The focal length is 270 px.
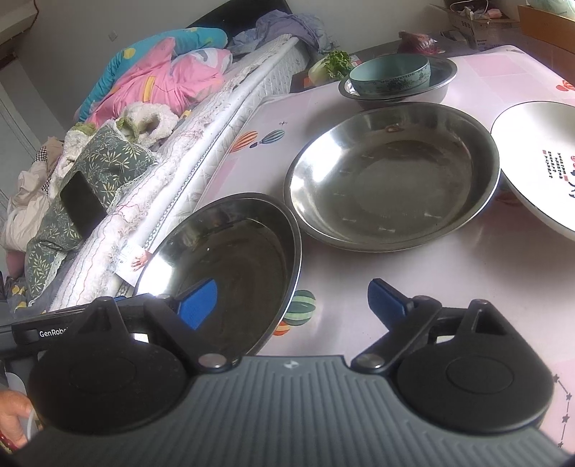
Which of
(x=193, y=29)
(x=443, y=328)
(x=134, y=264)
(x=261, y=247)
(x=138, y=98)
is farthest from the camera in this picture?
(x=193, y=29)

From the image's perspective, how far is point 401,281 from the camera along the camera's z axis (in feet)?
0.58

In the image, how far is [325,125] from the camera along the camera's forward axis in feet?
1.23

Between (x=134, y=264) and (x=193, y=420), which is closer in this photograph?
(x=193, y=420)

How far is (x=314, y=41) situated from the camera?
126.7 cm

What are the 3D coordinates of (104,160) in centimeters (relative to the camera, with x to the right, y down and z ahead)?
(-38.0, -12.2, 44.1)

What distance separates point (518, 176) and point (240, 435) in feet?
0.79

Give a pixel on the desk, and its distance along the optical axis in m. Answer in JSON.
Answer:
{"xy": [467, 287], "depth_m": 0.148}

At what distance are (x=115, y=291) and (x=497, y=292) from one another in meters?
0.47

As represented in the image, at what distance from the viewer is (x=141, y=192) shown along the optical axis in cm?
40.0

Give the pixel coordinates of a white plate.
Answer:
(539, 162)

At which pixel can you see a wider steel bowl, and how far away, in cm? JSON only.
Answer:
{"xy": [392, 176], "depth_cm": 24.5}

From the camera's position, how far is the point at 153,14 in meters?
1.46

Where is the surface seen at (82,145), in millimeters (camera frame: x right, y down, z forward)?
(-581, -207, 564)

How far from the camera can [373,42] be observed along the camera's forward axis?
147.4cm

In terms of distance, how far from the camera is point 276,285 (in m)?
0.21

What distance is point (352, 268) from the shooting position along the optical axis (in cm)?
20.3

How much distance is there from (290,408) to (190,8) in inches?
88.89

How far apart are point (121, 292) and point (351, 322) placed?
14.41 inches

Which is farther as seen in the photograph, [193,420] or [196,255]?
[196,255]
